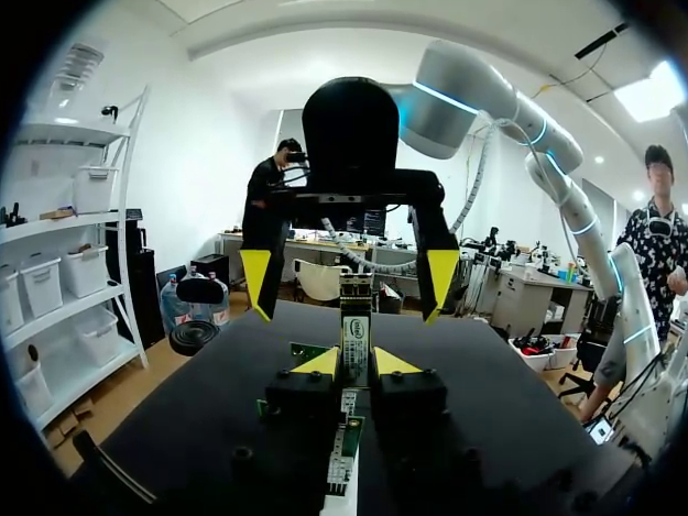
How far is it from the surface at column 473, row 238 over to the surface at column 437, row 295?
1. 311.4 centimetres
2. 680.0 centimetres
1
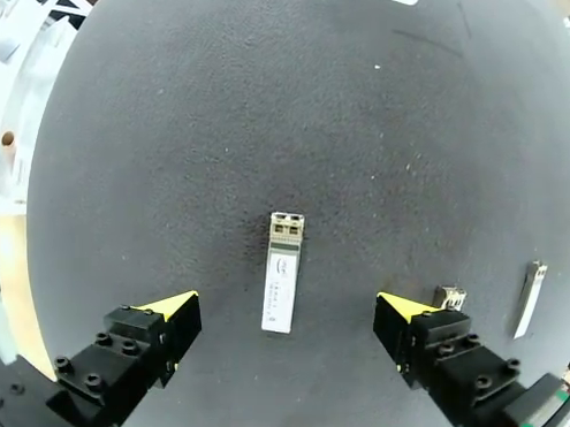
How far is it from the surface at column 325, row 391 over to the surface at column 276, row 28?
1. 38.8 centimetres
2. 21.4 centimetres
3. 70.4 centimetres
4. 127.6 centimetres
2
